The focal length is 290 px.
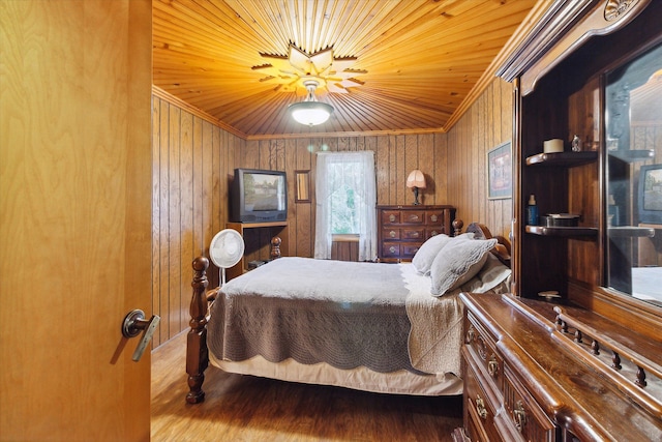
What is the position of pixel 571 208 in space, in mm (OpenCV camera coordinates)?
(1085, -56, 1321)

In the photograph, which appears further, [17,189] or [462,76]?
[462,76]

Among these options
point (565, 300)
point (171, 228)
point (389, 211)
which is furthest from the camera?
point (389, 211)

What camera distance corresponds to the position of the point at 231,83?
266 centimetres

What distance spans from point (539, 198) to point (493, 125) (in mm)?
1297

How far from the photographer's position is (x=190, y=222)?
3367 mm

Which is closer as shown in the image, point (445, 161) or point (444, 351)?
point (444, 351)

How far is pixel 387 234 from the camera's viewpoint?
12.1ft

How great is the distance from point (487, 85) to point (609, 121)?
164cm

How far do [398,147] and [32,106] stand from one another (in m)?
4.15

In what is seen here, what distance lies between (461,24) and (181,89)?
8.07 feet

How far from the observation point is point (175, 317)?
3.13 meters

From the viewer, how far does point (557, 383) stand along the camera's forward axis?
72 cm

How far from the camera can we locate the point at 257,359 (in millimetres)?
2002

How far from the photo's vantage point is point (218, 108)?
337 cm

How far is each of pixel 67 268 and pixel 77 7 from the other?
577 millimetres

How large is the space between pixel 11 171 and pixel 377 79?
2.54m

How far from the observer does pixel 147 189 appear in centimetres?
85

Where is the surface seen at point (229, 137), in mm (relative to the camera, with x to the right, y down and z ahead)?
(-1456, -1198, 4188)

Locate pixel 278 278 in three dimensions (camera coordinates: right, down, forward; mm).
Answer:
(-400, 444, 2244)

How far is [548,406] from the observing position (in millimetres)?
662

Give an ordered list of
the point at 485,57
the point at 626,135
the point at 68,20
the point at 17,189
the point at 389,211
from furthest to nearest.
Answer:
the point at 389,211
the point at 485,57
the point at 626,135
the point at 68,20
the point at 17,189

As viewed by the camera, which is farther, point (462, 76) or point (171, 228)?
point (171, 228)
